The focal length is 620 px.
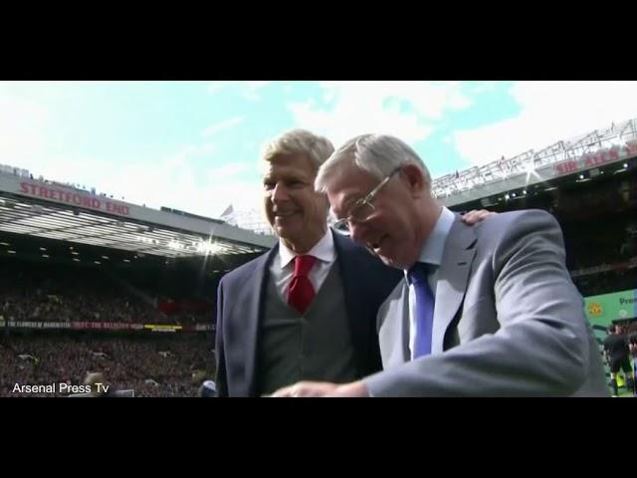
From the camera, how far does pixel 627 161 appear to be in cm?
1722

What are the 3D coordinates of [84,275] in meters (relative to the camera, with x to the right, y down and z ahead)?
(-9.24, 1.43, 24.53)

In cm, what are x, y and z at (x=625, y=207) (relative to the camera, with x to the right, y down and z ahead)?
(918, -94, 1861)

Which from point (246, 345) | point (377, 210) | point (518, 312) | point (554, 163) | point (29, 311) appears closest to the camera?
point (518, 312)

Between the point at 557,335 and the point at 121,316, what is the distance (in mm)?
25016

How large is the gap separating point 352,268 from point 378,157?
1.41ft

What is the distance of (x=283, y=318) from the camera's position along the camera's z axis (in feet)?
5.02

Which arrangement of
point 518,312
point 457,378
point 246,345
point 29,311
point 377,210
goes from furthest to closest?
point 29,311
point 246,345
point 377,210
point 518,312
point 457,378

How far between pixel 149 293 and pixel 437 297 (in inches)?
992

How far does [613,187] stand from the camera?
18359 mm

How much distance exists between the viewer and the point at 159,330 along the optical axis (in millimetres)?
25203

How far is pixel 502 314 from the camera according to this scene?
895 millimetres

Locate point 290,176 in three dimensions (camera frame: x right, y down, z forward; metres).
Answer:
(-0.07, -0.15, 1.54)

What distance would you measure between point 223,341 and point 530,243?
884mm

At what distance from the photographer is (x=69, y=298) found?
23594 mm

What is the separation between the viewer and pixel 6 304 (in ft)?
69.8

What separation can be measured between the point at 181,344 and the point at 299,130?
25119 mm

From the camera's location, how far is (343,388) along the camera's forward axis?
2.25 ft

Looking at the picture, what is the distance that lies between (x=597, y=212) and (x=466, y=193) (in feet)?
13.4

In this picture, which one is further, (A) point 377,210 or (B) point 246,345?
(B) point 246,345

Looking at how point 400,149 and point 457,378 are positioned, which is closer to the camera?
point 457,378

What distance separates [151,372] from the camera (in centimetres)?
2341

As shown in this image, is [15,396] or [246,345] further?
[246,345]
